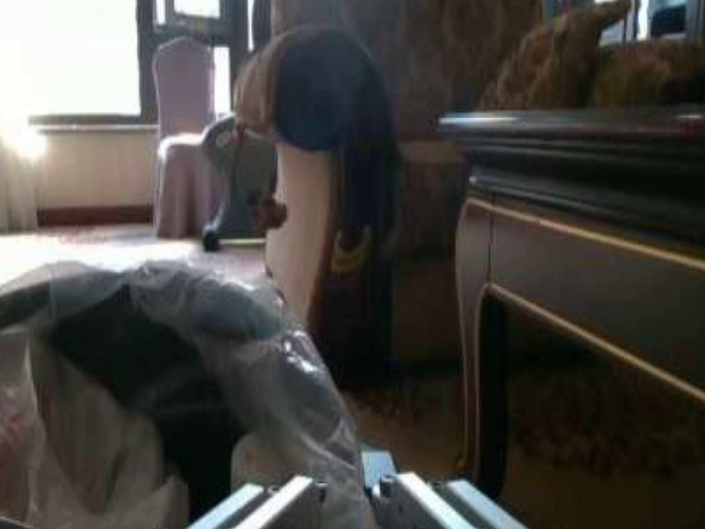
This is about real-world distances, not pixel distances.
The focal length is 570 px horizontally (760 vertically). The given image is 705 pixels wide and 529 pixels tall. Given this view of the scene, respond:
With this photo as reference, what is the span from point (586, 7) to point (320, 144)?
0.896m

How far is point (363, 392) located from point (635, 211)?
85.1 cm

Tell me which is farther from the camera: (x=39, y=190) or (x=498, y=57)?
(x=39, y=190)

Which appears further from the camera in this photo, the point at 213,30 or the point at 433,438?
the point at 213,30

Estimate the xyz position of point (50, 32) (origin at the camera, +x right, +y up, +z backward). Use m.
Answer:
(-1.942, 1.117, -3.531)

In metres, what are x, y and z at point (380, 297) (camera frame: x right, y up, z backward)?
(0.065, -0.062, -1.406)

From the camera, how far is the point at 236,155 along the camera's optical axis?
2995mm

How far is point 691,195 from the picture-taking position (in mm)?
587

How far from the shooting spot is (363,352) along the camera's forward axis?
1.419m

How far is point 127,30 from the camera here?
3665 millimetres

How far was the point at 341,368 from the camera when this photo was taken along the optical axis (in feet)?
4.638

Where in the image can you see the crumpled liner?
(143, 361)

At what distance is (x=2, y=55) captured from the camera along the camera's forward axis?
3275 mm

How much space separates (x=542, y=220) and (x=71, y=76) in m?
3.595

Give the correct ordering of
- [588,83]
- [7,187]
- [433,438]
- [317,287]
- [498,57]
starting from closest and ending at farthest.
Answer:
[433,438] → [317,287] → [588,83] → [498,57] → [7,187]

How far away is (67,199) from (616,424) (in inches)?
131.55

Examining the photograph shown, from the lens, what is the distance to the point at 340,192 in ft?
4.503

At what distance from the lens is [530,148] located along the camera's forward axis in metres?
0.787
